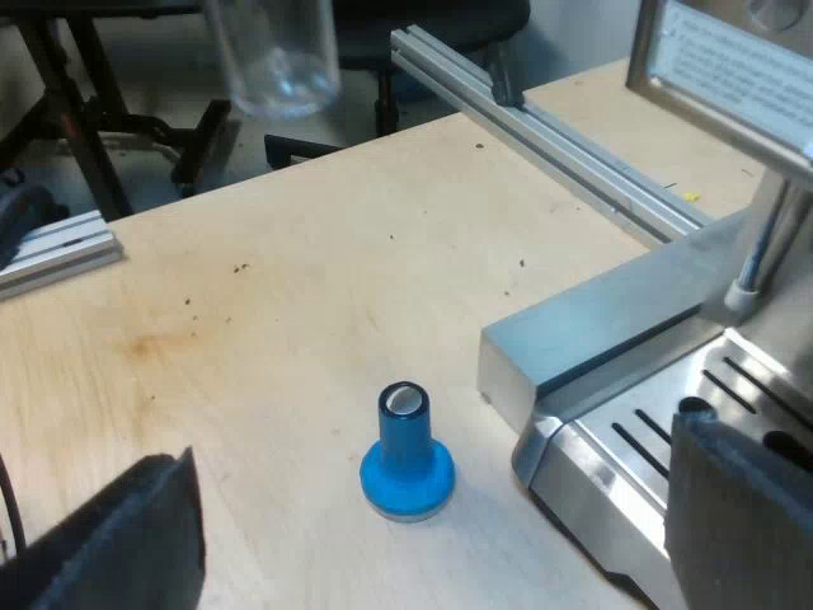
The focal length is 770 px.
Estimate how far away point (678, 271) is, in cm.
46.7
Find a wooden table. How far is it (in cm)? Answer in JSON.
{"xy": [254, 317], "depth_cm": 51.4}
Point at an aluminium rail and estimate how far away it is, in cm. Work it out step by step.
Location: (545, 126)
Endpoints: (528, 160), (556, 120)
Size in the image = √((556 - 528)² + (160 - 120)²) = 49 px
Real size ≈ 3.9 cm
Distance from the camera = focal length × real size / size in the image = 770 × 3.9 / 49 = 61.3 cm
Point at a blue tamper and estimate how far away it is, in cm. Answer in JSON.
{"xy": [407, 458], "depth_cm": 38.5}
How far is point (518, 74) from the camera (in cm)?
66.9
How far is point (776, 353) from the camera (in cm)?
40.1
